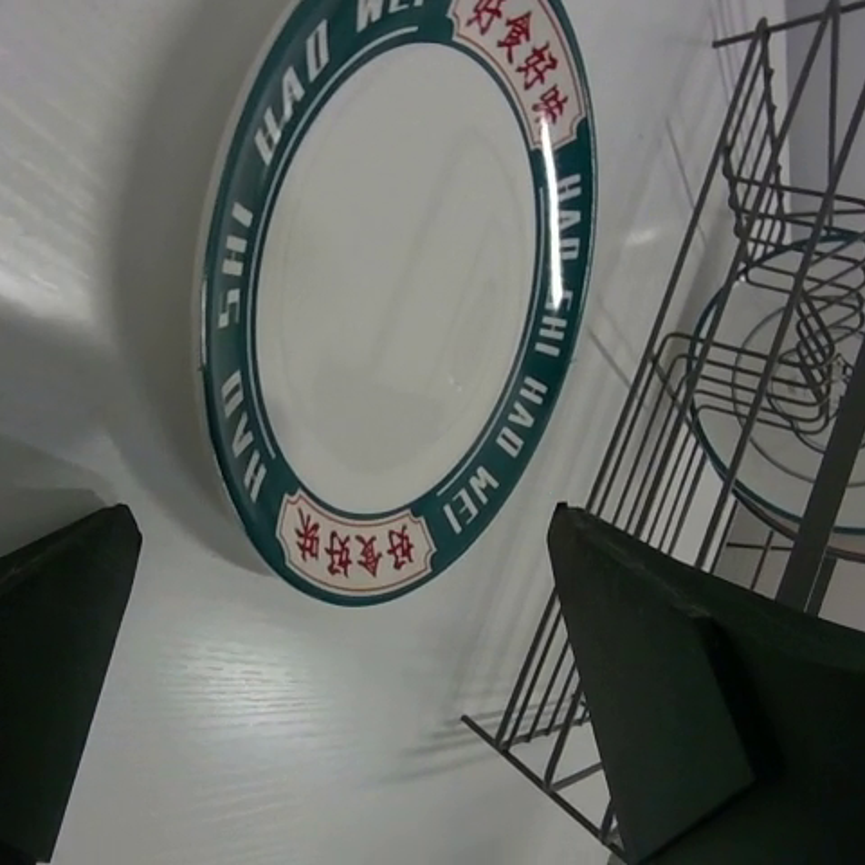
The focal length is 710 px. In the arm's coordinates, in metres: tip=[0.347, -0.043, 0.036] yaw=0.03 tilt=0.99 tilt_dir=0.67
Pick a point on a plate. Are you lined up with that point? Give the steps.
Plate: pixel (399, 242)
Going straight down, the gripper lands at: (260, 492)
Error right in the image: about 0.062 m
Error up in the image: about 0.051 m
Image right, in the arm's axes = (cos(yaw), sin(yaw)) = (cos(0.03), sin(0.03)) = (1.000, 0.030)
Image up, in the arm's axes = (-sin(yaw), cos(yaw)) = (-0.030, 1.000)
Move = error right * image right + error up * image up = 0.062 * (1.000, 0.030) + 0.051 * (-0.030, 1.000) = (0.060, 0.053) m
Goal = tip + move = (0.347, -0.043) + (0.060, 0.053) = (0.407, 0.010) m
Distance to move = sqrt(0.060^2 + 0.053^2) = 0.080 m
Lined up (within 0.02 m)? 0.080 >= 0.02, so no
